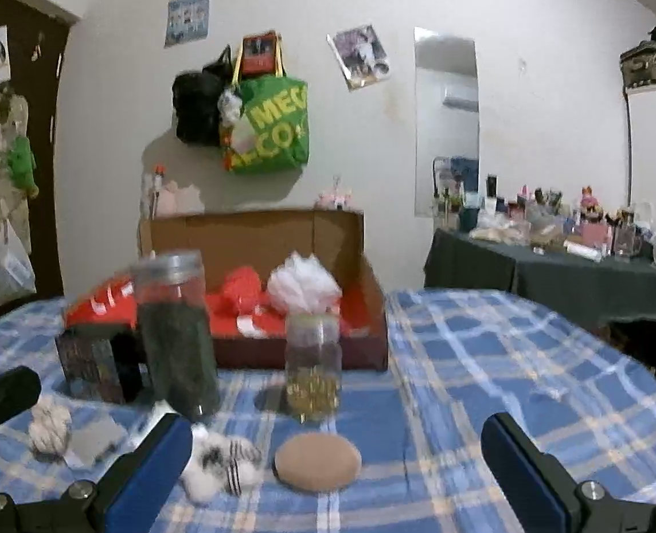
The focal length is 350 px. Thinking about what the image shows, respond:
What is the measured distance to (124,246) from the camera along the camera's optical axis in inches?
56.33

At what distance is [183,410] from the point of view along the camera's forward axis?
0.769 ft

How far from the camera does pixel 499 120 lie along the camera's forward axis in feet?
4.497

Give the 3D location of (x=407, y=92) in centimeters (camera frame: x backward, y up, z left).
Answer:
(-134.5, 75.2, -32.8)

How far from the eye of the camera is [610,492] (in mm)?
134

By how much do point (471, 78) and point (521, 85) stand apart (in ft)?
0.901

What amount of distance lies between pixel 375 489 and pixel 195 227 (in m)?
0.485

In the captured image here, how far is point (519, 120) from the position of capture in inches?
53.94

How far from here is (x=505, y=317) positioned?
1.476 ft

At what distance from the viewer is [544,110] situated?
53.42 inches

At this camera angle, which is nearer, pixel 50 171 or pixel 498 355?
pixel 498 355

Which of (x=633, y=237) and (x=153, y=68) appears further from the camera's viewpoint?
(x=153, y=68)

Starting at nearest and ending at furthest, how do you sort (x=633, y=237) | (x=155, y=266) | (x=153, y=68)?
(x=155, y=266) → (x=633, y=237) → (x=153, y=68)

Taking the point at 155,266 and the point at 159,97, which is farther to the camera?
the point at 159,97

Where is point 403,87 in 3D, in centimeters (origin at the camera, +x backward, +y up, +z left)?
(-134.0, 77.1, -31.3)

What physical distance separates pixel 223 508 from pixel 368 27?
1654 mm

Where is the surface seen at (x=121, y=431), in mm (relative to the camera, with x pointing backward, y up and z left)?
(-212, -119, 159)

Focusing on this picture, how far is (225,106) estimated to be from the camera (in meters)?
1.145

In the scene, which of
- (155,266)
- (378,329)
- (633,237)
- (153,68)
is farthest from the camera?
(153,68)

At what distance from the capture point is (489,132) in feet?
4.535

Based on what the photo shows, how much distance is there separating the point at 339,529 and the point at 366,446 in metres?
0.075

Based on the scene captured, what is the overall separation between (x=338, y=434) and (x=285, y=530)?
9.2 centimetres

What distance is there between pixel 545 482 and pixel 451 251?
50.36 inches
